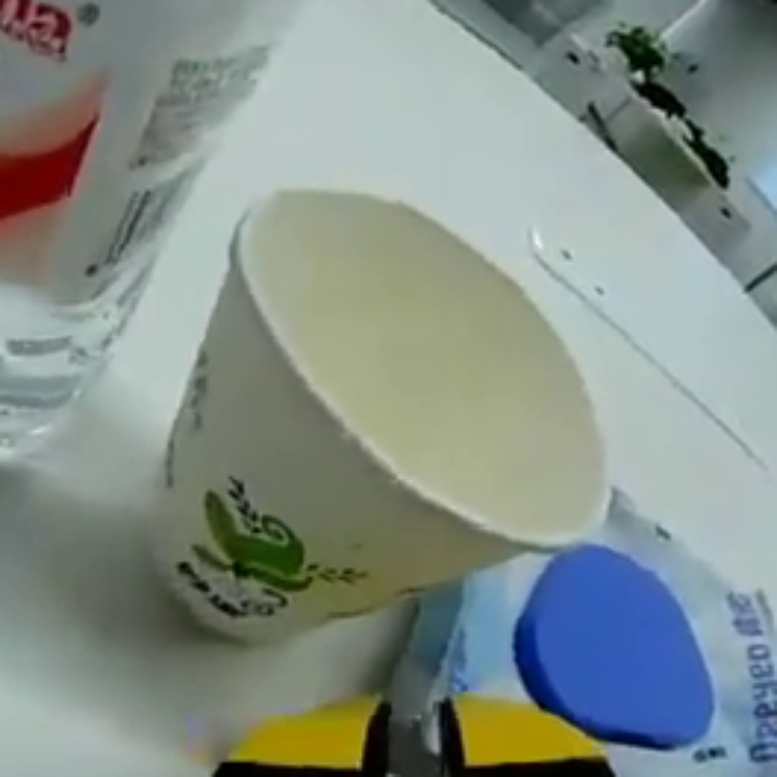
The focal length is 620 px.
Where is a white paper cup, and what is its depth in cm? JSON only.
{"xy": [381, 328], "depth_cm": 12.0}
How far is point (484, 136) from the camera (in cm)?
46.7
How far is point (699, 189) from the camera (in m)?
2.879
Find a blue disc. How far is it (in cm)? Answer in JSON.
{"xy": [610, 660], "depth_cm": 19.2}
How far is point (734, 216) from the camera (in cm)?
294.2
